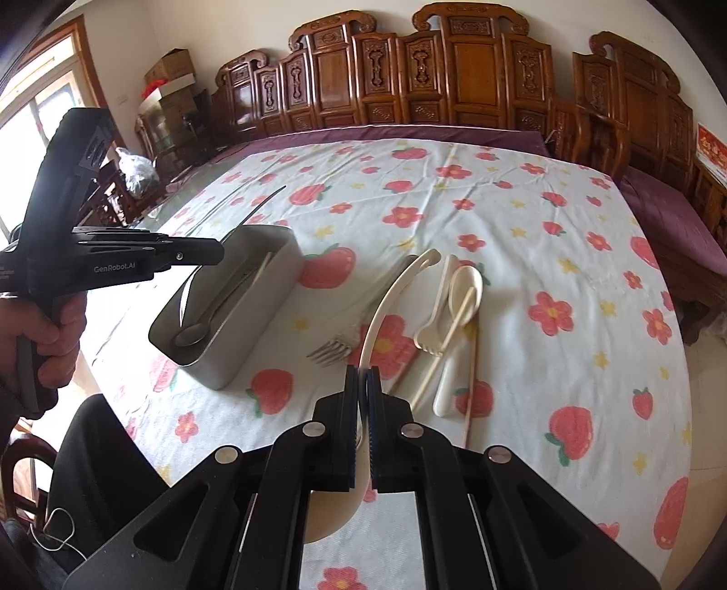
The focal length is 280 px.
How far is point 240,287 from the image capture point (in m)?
0.354

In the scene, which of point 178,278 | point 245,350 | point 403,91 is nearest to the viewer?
point 245,350

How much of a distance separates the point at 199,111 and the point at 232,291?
6.272ft

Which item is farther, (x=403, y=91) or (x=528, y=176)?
(x=403, y=91)

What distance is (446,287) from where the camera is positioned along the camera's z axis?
28.8 cm

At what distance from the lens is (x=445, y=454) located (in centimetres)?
6.8

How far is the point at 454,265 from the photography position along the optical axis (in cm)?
30.3

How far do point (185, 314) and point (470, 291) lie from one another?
34.4cm

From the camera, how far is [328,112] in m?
1.212

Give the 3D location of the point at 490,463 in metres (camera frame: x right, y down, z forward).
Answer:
(0.035, 0.043, 0.062)

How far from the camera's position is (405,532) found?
154 millimetres

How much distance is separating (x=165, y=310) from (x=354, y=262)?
0.247 meters

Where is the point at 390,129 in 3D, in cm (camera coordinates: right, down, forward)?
(12.2, -76.7, 103.4)

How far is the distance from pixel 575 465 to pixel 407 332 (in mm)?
204

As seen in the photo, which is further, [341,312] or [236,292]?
[236,292]

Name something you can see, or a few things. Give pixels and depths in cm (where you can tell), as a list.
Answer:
- white spork (432, 327): 26.2 cm
- metal fork (332, 350): 27.0 cm
- cream soup spoon (466, 291): 27.2 cm
- bench (666, 215)
- white plastic spoon (386, 300)

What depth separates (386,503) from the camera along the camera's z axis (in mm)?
172

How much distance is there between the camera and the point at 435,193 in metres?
0.419
